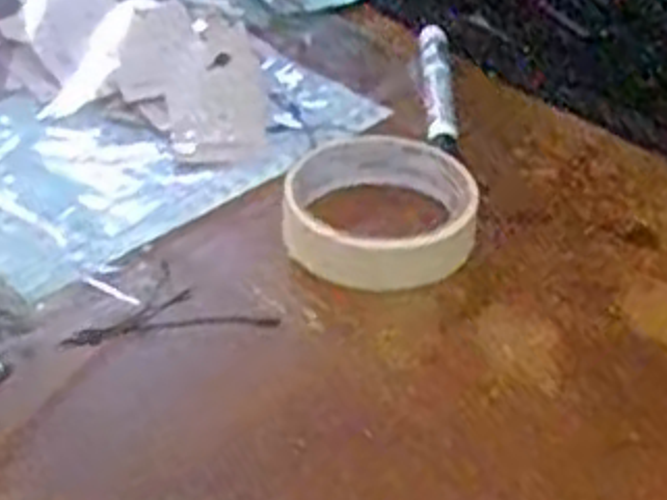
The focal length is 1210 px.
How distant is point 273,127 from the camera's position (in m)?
0.630

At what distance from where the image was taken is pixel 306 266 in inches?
21.69

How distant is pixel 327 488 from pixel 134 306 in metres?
0.126

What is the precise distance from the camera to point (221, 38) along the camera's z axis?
67.1 centimetres

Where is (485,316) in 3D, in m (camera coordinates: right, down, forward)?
(0.064, 0.028, 0.529)

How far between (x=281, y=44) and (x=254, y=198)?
0.492 feet

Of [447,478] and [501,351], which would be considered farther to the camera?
[501,351]

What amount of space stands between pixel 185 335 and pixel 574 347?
162 millimetres

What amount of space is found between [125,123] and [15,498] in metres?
0.238

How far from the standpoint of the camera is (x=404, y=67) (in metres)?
0.677

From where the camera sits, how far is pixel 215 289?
541mm

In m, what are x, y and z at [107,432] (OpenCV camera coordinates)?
(-0.090, 0.073, 0.481)

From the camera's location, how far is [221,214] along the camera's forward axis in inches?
22.86

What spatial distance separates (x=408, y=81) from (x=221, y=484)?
0.946 ft

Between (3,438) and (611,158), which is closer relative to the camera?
(3,438)

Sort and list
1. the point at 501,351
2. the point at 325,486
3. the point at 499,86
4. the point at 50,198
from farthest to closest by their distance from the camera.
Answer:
the point at 499,86 → the point at 50,198 → the point at 501,351 → the point at 325,486

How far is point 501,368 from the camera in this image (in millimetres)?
505

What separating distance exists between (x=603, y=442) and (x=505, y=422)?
3.6 centimetres

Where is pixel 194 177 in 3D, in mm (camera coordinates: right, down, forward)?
(-69, -36, 598)

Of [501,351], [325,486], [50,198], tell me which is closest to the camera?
[325,486]

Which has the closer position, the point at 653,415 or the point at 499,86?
the point at 653,415

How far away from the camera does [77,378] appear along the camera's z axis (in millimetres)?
498

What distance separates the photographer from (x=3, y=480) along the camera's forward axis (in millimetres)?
454
